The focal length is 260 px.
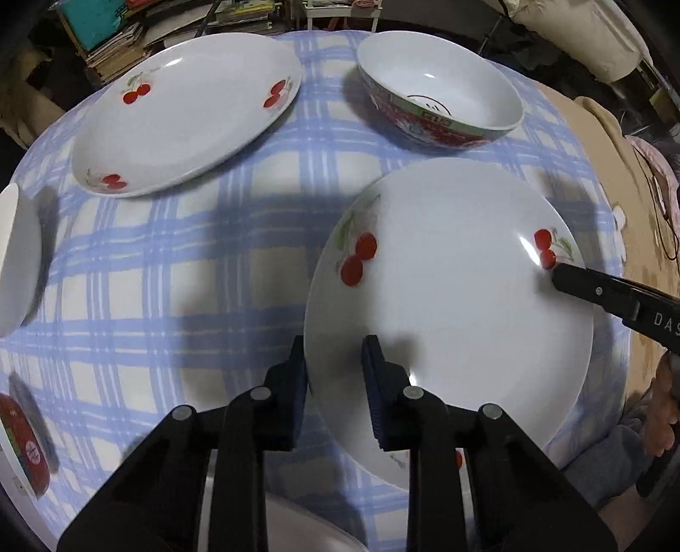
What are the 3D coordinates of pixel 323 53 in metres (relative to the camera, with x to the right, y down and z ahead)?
(-0.012, -0.197, 0.169)

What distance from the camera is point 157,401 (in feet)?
0.371

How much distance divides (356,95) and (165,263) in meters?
0.172

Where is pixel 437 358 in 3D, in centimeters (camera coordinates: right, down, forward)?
(5.5, 4.4, 13.0)

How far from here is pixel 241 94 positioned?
0.519 ft

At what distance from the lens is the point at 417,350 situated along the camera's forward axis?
0.130 metres

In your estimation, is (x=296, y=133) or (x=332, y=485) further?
(x=296, y=133)

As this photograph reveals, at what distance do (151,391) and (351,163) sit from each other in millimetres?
180

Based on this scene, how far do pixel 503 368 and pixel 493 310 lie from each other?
3.8cm

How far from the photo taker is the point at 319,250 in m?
0.134

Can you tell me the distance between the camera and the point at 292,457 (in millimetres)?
116

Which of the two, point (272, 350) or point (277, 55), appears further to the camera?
point (277, 55)

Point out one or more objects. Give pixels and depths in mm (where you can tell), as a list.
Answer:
- red-sided bowl [442,106]: 159 mm
- white bowl [17,259]
- cherry-patterned plate [187,115]: 151 mm
- checked cloth [179,263]: 127 mm

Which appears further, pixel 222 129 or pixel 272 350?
pixel 222 129

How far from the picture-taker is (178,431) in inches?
2.18

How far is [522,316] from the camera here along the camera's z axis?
0.136 m

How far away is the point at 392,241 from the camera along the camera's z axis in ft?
0.433

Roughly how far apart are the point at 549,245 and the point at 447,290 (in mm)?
86
